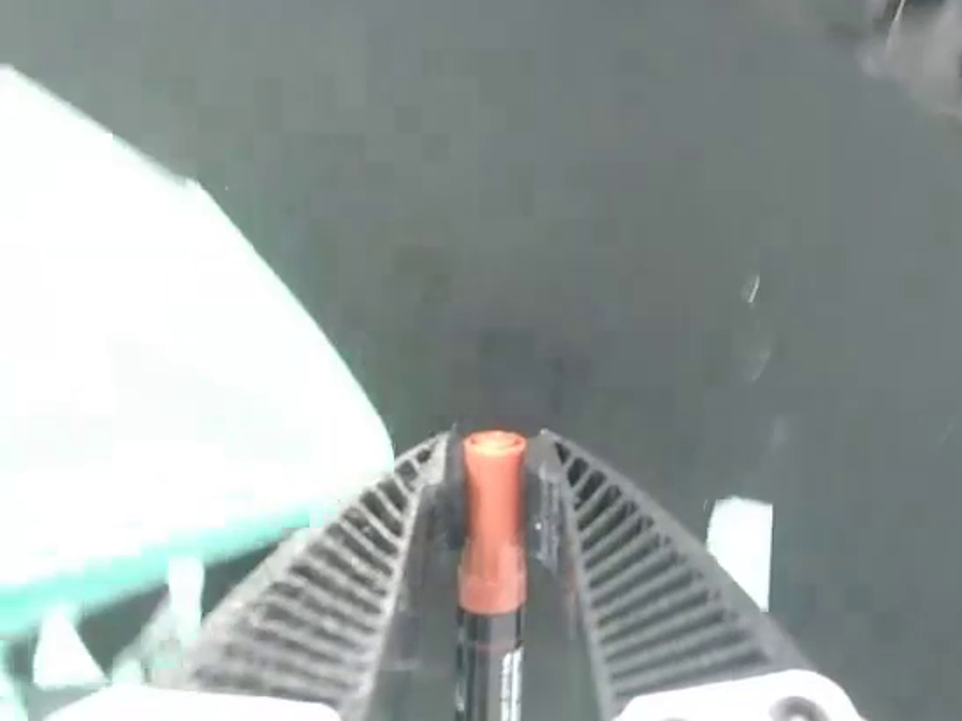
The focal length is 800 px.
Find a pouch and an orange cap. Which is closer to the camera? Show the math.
Pouch: at (160, 378), depth ≈ 26.5 cm
Orange cap: at (489, 526), depth ≈ 13.5 cm
Compare the depths: 13.5 < 26.5
Closer: orange cap
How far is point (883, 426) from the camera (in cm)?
31.4
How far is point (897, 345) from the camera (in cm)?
32.9
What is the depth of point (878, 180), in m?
0.359
